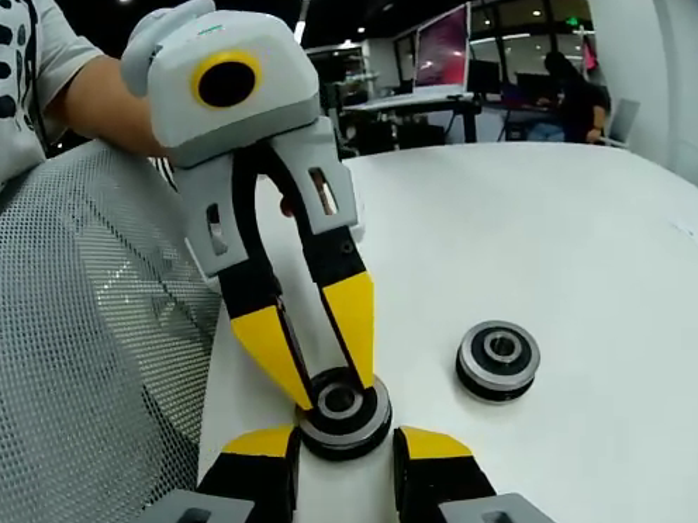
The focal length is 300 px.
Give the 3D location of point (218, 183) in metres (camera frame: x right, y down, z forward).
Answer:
(-0.056, -0.034, 0.116)

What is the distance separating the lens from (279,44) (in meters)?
0.08

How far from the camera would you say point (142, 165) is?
0.23 m

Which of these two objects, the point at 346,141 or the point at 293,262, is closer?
the point at 293,262

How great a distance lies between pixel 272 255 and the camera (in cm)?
27.7

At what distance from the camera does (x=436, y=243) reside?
0.827ft

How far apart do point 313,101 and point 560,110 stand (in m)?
2.14

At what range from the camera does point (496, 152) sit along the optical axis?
1.749 feet

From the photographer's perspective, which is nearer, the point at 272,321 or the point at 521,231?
the point at 272,321

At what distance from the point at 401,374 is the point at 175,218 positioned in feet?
0.82

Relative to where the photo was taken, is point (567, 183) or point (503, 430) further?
point (567, 183)

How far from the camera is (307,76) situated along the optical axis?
9.2 centimetres

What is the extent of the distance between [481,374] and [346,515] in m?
0.09

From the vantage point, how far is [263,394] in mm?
146

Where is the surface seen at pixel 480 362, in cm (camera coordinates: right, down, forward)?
(6.2, 4.6, 12.4)

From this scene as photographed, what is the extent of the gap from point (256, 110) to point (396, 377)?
0.454ft

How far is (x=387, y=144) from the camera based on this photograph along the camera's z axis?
9.583 ft

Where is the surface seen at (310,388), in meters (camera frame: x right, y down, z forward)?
(-0.017, 0.055, 0.120)

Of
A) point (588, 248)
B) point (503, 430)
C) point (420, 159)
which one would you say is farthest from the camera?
point (420, 159)

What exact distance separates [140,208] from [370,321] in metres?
0.23

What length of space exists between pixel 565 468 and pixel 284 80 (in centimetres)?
19.4

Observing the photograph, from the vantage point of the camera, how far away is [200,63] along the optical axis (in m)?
0.07

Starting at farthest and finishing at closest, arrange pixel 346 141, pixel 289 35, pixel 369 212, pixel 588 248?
pixel 346 141
pixel 369 212
pixel 588 248
pixel 289 35
